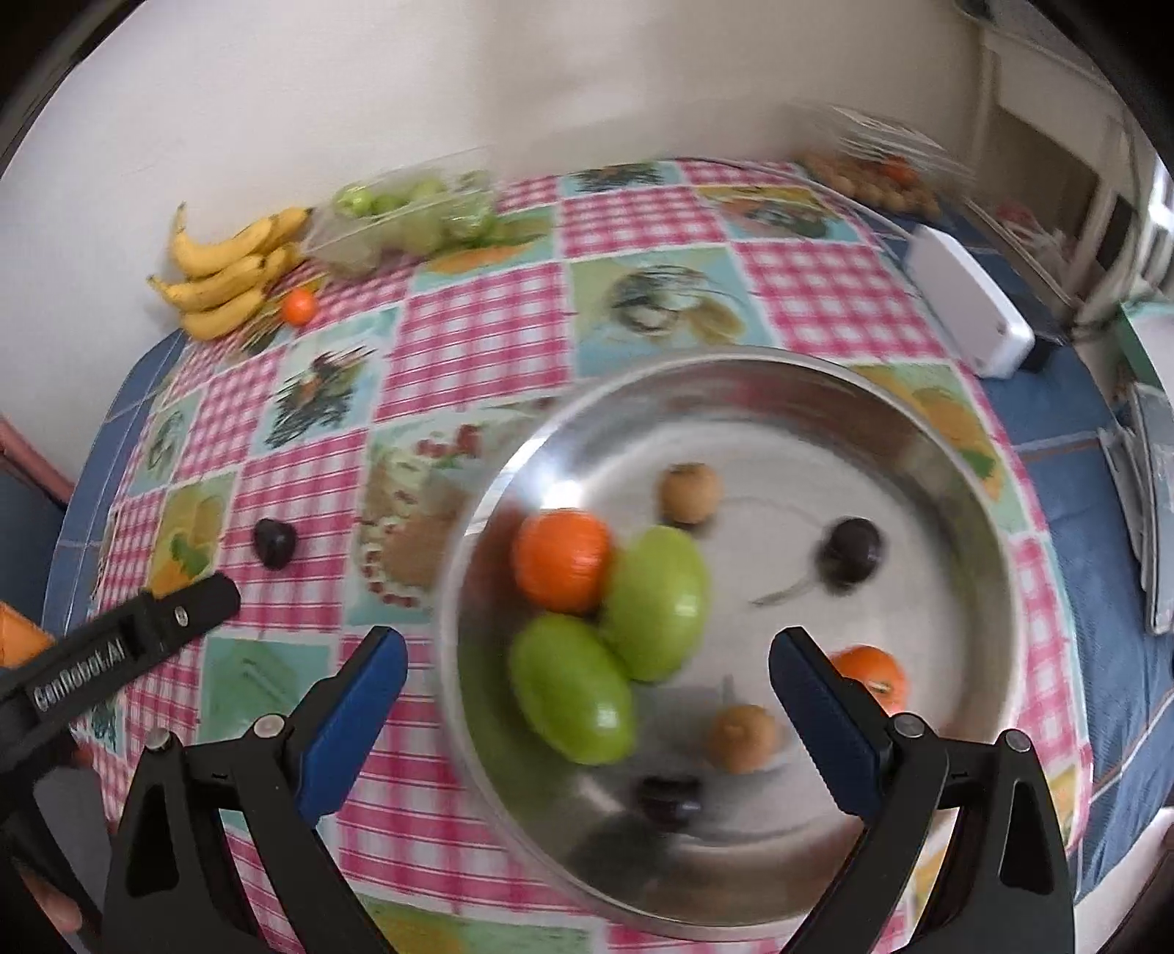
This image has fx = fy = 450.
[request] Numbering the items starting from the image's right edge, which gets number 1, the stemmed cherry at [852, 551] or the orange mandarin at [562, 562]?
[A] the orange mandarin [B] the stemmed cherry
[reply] [B] the stemmed cherry
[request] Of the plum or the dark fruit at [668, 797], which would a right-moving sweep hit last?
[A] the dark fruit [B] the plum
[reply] [A] the dark fruit
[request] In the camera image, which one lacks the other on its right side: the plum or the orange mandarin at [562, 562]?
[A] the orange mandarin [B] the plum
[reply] [A] the orange mandarin
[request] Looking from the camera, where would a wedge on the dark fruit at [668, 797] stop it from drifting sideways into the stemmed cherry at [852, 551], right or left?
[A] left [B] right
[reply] [B] right
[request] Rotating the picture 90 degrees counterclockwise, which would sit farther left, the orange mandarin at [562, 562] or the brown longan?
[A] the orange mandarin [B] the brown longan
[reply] [A] the orange mandarin
